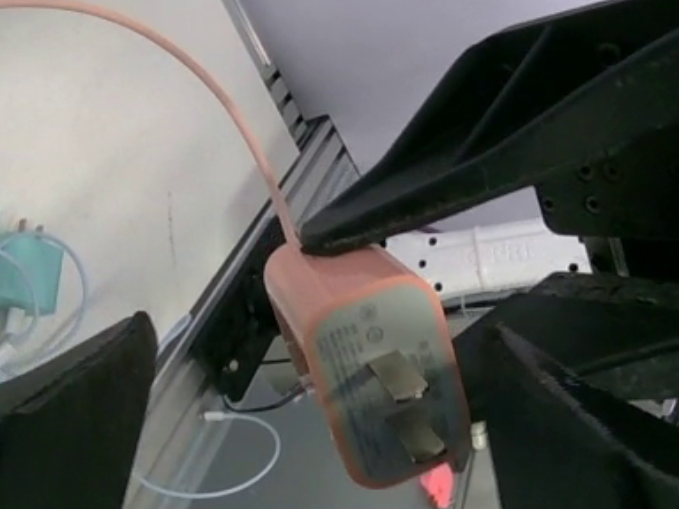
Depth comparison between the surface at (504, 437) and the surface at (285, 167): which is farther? surface at (285, 167)
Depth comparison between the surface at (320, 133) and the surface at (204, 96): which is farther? surface at (320, 133)
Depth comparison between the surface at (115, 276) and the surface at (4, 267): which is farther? surface at (115, 276)
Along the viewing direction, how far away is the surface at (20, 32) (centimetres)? 47.9
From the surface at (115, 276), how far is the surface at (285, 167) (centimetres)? 28.6
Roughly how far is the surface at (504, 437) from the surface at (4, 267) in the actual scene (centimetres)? 37.2
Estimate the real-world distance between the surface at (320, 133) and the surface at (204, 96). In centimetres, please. 21.2
